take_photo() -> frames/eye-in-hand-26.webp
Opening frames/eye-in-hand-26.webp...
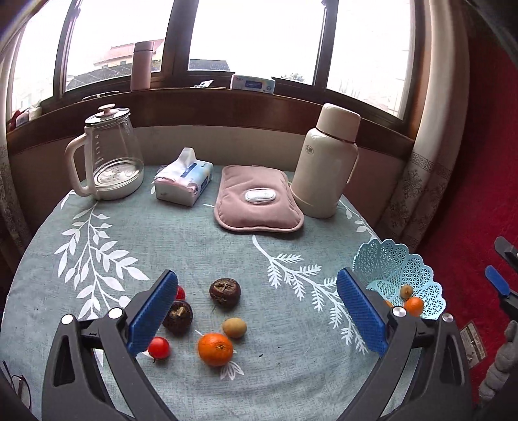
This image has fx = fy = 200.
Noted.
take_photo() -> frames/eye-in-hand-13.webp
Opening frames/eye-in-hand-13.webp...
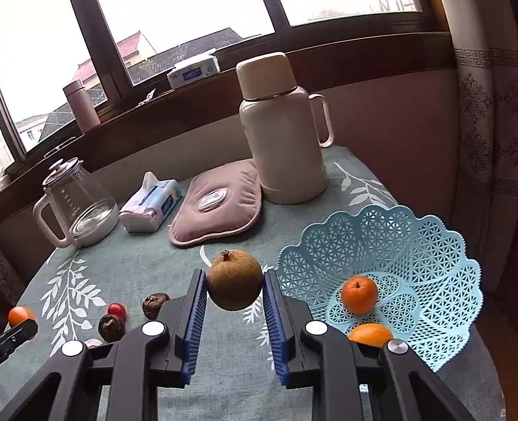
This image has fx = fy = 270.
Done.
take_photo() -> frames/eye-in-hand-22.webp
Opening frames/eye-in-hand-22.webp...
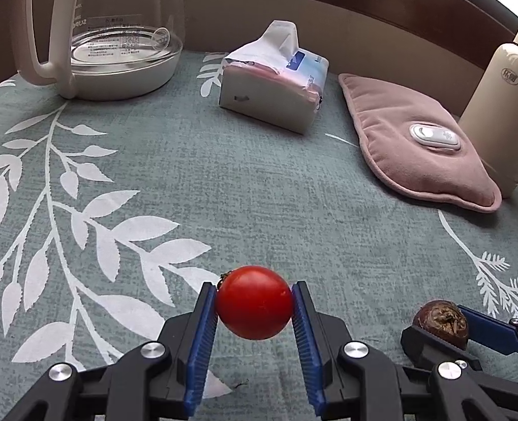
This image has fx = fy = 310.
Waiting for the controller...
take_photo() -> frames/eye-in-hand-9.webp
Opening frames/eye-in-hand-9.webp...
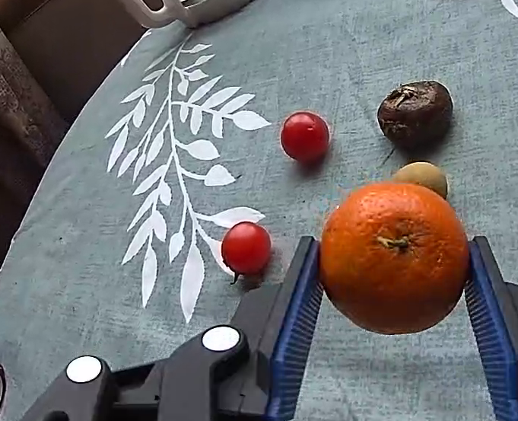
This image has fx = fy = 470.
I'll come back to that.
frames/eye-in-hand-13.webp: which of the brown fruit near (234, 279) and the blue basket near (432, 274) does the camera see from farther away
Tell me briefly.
The blue basket is the farther one.
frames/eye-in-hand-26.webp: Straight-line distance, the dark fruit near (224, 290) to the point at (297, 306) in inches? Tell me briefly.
roughly 4.1 inches
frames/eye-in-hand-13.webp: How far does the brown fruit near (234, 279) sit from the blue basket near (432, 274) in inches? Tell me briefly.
Looks like 9.6 inches.
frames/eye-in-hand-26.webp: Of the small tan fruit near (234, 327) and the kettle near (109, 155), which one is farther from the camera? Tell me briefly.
the kettle
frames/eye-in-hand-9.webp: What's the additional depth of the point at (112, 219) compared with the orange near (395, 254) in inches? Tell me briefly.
The gap is 10.6 inches.
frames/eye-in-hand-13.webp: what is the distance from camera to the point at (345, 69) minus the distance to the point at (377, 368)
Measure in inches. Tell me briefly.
It's 21.1 inches farther away.
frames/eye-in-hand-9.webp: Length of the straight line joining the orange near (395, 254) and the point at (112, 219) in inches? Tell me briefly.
Roughly 12.2 inches in a straight line.
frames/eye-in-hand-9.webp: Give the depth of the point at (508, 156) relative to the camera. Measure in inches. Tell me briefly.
Around 7.9 inches.
